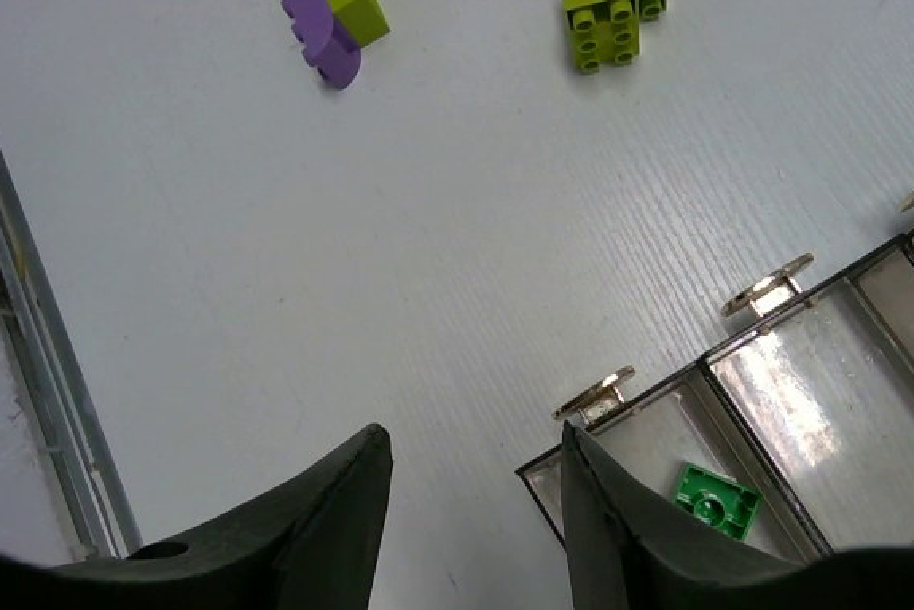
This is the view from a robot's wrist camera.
If a spotlight sweeping sideways lit the purple lego at column 317, row 18 first and then the metal rail at column 39, row 379, which way was it moving, left or right? -> left
In a left-right mirrored copy of the photo, which side of the purple lego at column 317, row 18 is the yellow-green lego at column 612, row 15 on, right or left? -> left
With the origin at the metal rail at column 39, row 379 and x increasing to the left in the image, is the yellow-green lego at column 612, row 15's x coordinate negative or positive? -> negative
If the image is revealed gradually from the bottom up, which of the metal rail at column 39, row 379 or the purple lego at column 317, row 18 appears last? -> the purple lego
